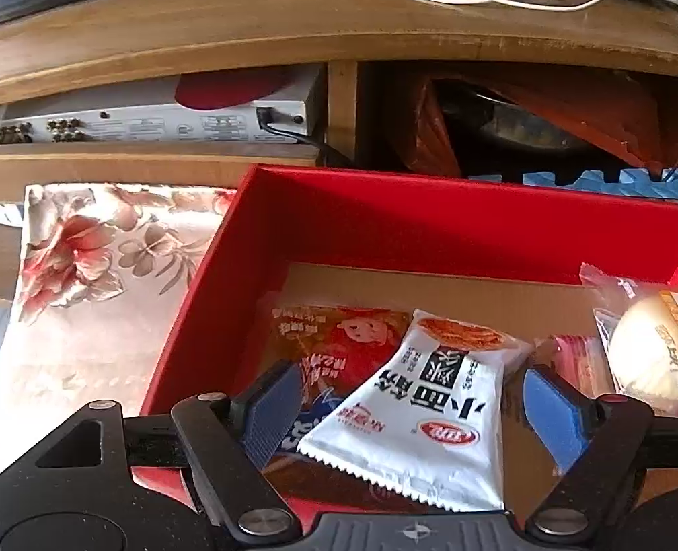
Input: Can the camera see the white snack packet right now? Return a boolean.
Output: True
Input: Where in the image do you see a wooden TV stand, and how far from the camera (in metres)?
Output: (296, 26), 0.284 m
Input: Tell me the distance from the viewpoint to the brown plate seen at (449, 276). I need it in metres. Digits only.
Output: Not in the image.
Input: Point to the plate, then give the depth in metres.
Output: Not in this picture.
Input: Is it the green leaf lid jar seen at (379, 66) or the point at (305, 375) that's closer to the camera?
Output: Not in view.
Input: I'm trying to tell which is farther from the camera, the point at (351, 349) or the point at (175, 286).
Output: point at (175, 286)
Input: At what distance from the camera does the red box seen at (471, 228) appear? I need it in metres. Digits only.
Output: 0.286
Input: Would you say the floral cloth seen at (101, 248) or the point at (426, 331) is farther from the camera?
Output: floral cloth seen at (101, 248)
